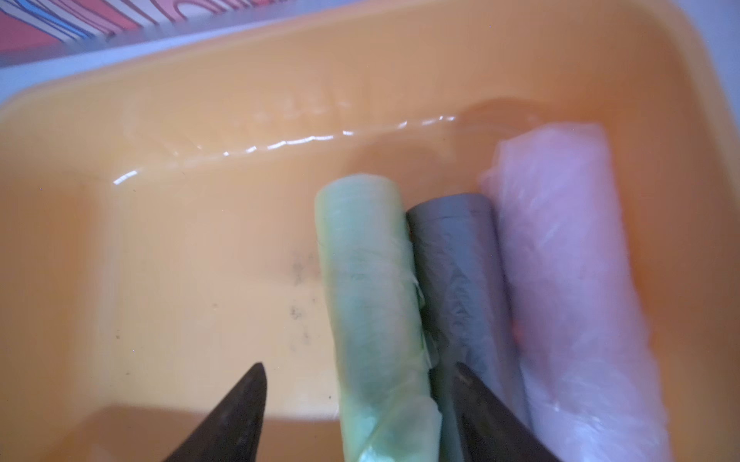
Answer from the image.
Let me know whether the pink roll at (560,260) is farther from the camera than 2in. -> Yes.
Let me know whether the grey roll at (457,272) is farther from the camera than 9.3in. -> No.
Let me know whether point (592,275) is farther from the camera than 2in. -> Yes.
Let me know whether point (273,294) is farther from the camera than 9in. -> No.
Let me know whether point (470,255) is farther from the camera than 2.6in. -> Yes.
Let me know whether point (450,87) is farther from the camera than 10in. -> No.
